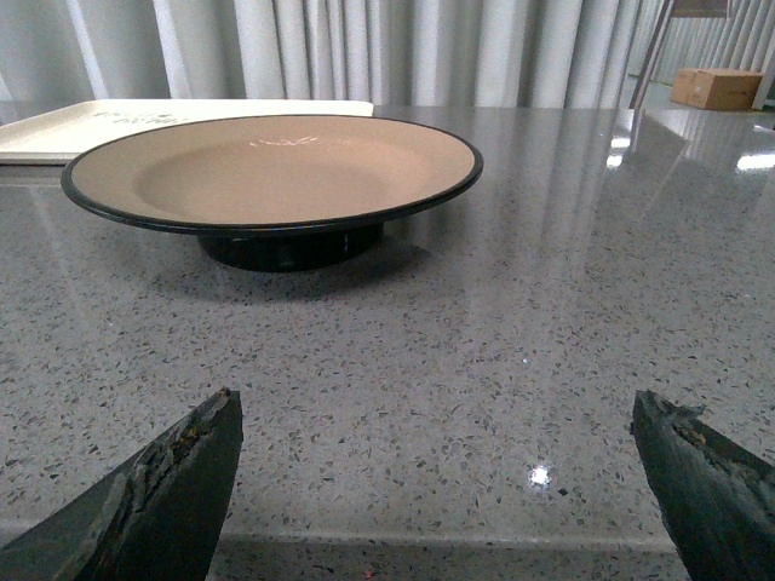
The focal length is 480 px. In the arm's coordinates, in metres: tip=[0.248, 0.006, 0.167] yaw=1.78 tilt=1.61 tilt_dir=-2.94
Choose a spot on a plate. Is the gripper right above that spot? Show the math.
Plate: at (273, 168)
Spot straight below the gripper: (423, 551)
Error right in the picture ≈ -0.089 m
Error up in the picture ≈ 0.263 m
Picture right, in the arm's axes = (cos(yaw), sin(yaw)) = (cos(1.78), sin(1.78)) = (-0.208, 0.978)
Picture up, in the arm's axes = (-sin(yaw), cos(yaw)) = (-0.978, -0.208)
Move = error right × picture right + error up × picture up = -0.089 × (-0.208, 0.978) + 0.263 × (-0.978, -0.208) = (-0.239, -0.142) m
Goal = tip + move = (0.248, 0.006) + (-0.239, -0.142) = (0.009, -0.136) m
Distance to move = √((-0.239)² + (-0.142)²) = 0.278 m
Lined up (within 0.02 m)? 0.278 ≥ 0.02, so no
